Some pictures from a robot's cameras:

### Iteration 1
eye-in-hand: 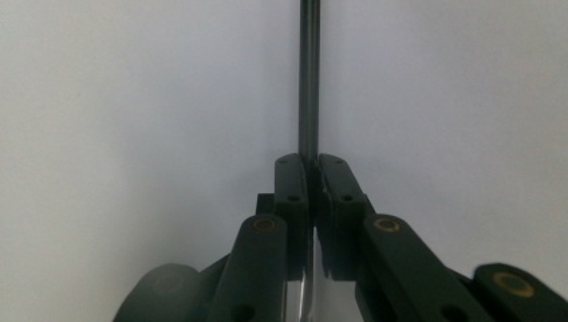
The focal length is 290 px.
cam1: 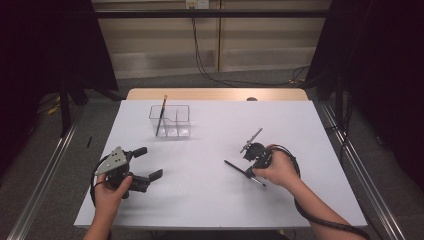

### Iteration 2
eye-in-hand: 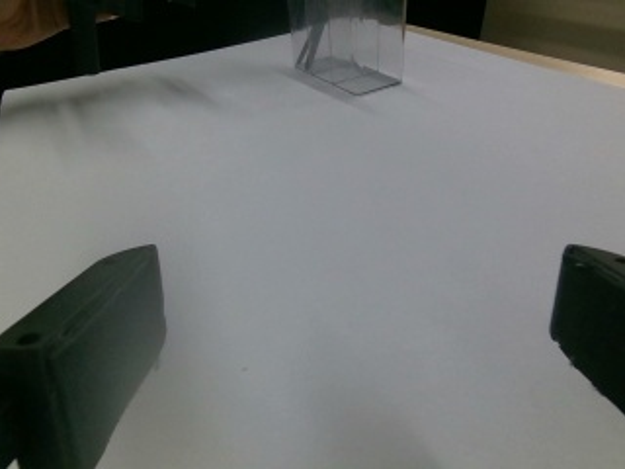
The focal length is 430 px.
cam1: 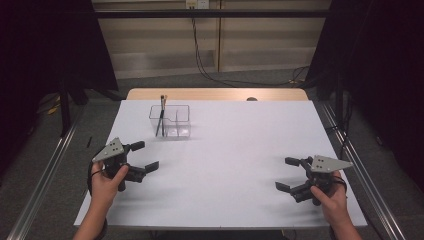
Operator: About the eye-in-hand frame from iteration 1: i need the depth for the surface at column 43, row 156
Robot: ~5.0 inches
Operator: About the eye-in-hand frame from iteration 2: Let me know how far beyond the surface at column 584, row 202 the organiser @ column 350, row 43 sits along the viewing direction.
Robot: ~5.1 inches
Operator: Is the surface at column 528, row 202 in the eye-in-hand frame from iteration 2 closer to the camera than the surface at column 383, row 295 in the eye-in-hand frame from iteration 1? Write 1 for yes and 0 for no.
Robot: 0
